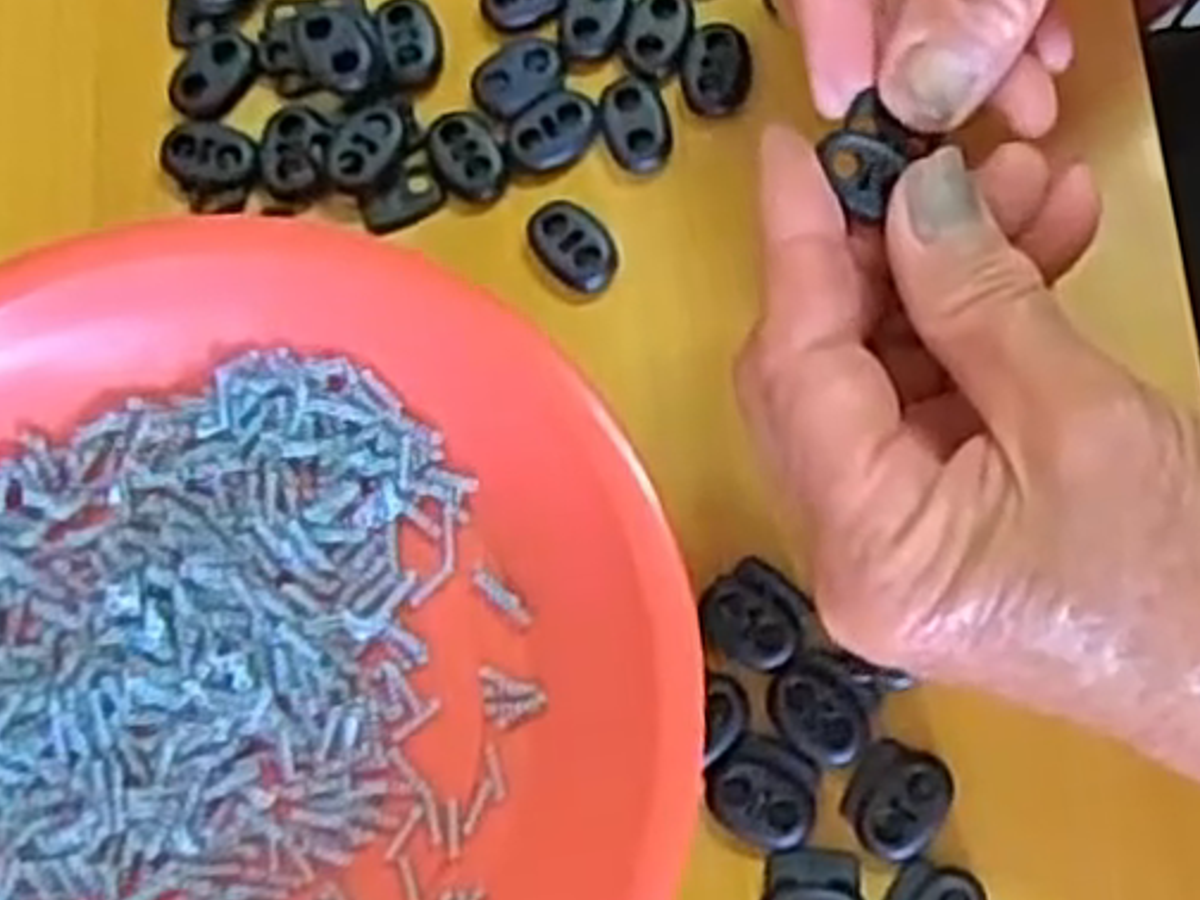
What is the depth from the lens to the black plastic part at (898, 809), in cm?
32.5
